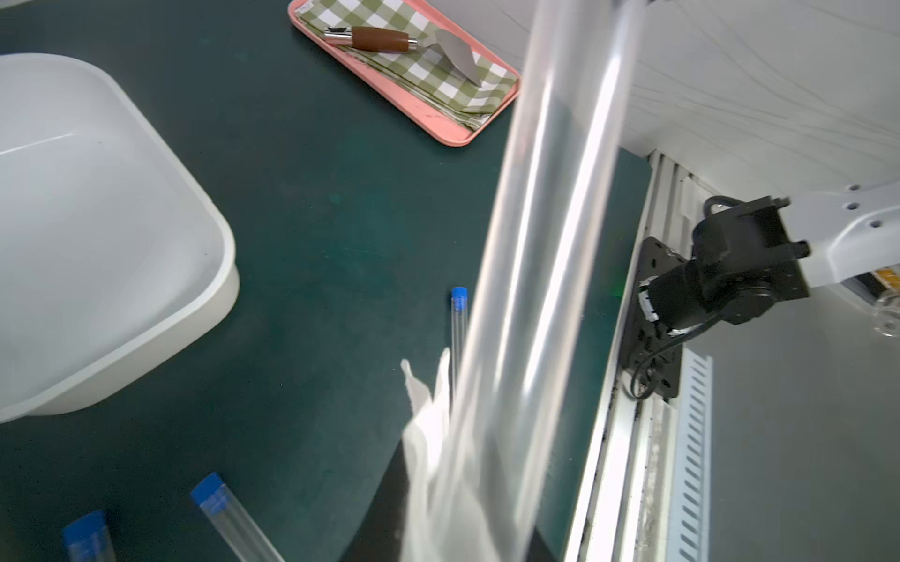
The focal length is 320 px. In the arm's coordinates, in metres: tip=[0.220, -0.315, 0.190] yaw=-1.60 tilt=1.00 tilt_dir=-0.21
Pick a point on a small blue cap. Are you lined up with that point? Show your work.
Small blue cap: at (211, 484)
Going straight down, the gripper lands at: (445, 449)
Error right in the image: about -0.113 m
Error up in the image: about -0.016 m
Image right, in the arm's axes = (cos(yaw), sin(yaw)) = (cos(-1.60), sin(-1.60)) = (-0.029, -1.000)
Image up, in the arm's axes = (-sin(yaw), cos(yaw)) = (1.000, -0.029)
Move = error right * image right + error up * image up = -0.113 * (-0.029, -1.000) + (-0.016) * (1.000, -0.029) = (-0.013, 0.113) m
Target = tip + move = (0.220, -0.315) + (-0.013, 0.113) = (0.207, -0.202) m
Distance to move = sqrt((-0.013)^2 + 0.113^2) = 0.114 m
Lined up (within 0.02 m)? 0.114 >= 0.02, so no
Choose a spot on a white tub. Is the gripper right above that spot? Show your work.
White tub: at (120, 274)
Going straight down, the gripper lands at: (445, 449)
Error right in the image: about -0.219 m
Error up in the image: about 0.118 m
Image right, in the arm's axes = (cos(yaw), sin(yaw)) = (cos(-1.60), sin(-1.60)) = (-0.029, -1.000)
Image up, in the arm's axes = (-sin(yaw), cos(yaw)) = (1.000, -0.029)
Move = error right * image right + error up * image up = -0.219 * (-0.029, -1.000) + 0.118 * (1.000, -0.029) = (0.124, 0.216) m
Target = tip + move = (0.220, -0.315) + (0.124, 0.216) = (0.344, -0.099) m
Distance to move = sqrt(0.124^2 + 0.216^2) = 0.249 m
Lined up (within 0.02 m)? 0.249 >= 0.02, so no
